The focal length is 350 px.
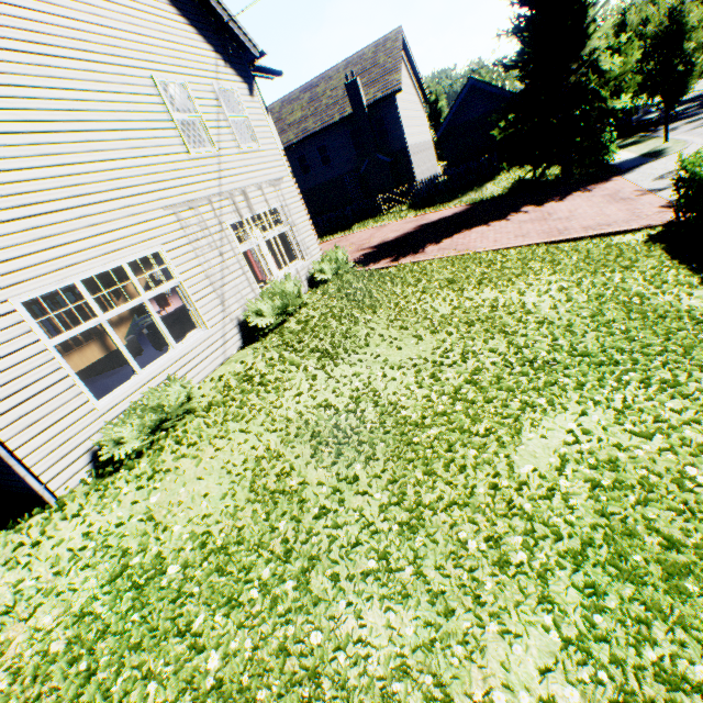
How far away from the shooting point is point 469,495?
3896 mm

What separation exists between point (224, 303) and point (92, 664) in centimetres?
680

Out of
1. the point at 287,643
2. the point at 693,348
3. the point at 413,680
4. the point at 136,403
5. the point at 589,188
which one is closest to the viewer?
the point at 413,680

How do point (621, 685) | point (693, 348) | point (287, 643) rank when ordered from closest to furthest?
point (621, 685) → point (287, 643) → point (693, 348)

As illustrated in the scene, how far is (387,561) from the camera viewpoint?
354cm

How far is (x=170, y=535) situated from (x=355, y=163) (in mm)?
29102

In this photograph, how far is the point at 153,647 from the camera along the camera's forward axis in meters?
3.32

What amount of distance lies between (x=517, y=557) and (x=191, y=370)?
6.81 m

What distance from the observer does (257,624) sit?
129 inches

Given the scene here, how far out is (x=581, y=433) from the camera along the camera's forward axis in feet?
13.9

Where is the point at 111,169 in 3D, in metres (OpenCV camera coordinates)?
(-4.55, -3.45, 6.67)

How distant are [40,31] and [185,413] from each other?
6.93 meters

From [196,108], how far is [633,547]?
1137 cm

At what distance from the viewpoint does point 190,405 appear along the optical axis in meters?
6.54

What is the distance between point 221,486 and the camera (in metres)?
4.86

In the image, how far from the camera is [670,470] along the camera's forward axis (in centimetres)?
354

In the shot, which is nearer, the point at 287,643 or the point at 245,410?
the point at 287,643

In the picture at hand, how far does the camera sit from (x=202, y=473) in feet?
16.5

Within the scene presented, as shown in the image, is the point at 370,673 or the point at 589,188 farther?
the point at 589,188

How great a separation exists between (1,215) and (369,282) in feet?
25.8

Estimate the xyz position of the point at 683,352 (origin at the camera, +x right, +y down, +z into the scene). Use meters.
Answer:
(4.86, 0.01, 5.14)

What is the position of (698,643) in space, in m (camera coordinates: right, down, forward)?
(2.44, 2.05, 2.47)

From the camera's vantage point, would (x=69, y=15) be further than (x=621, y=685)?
Yes
